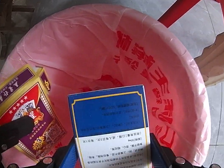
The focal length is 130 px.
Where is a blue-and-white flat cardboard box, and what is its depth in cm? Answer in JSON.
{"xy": [111, 133], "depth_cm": 9.8}
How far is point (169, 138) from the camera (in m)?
0.132
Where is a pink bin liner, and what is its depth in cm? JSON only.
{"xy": [77, 49], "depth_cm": 18.0}
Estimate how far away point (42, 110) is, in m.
0.111
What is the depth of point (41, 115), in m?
0.112
